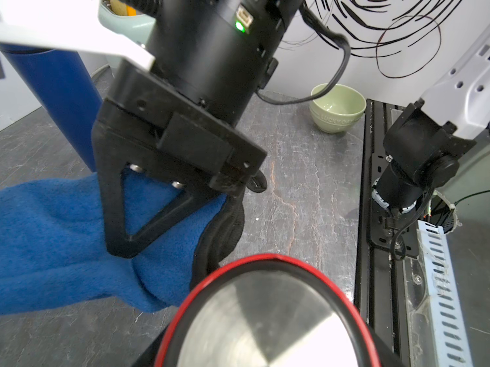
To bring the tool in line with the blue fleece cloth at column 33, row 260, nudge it left.
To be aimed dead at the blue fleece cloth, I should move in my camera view up.
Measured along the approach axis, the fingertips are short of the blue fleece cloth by 0.02 m.
